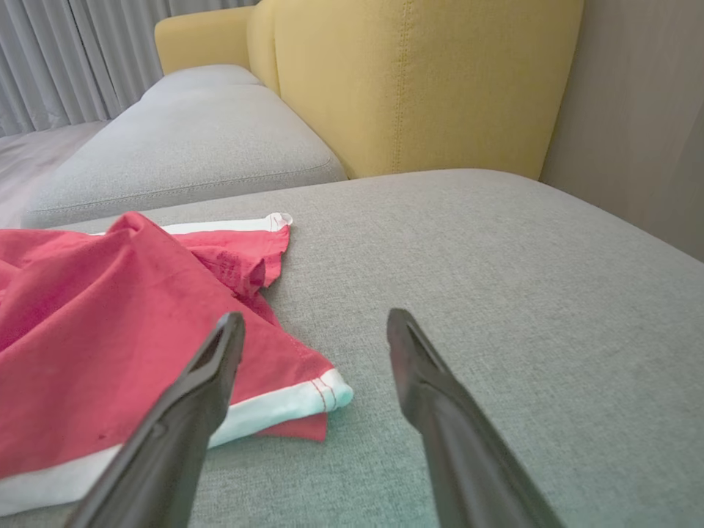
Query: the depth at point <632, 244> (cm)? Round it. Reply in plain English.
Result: The distance between the lens and point <632, 244> is 31 centimetres.
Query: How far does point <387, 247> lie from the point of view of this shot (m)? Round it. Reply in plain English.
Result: Looking through the camera, point <387, 247> is about 0.29 metres away.
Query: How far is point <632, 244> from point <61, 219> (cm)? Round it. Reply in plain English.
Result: Going straight from point <632, 244> to point <61, 219> covers 70 centimetres.
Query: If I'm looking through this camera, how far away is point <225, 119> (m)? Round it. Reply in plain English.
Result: Relative to the camera, point <225, 119> sits at a depth of 0.82 metres.
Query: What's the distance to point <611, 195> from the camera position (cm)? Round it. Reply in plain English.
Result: Looking through the camera, point <611, 195> is about 59 centimetres away.
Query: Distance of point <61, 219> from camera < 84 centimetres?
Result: Yes
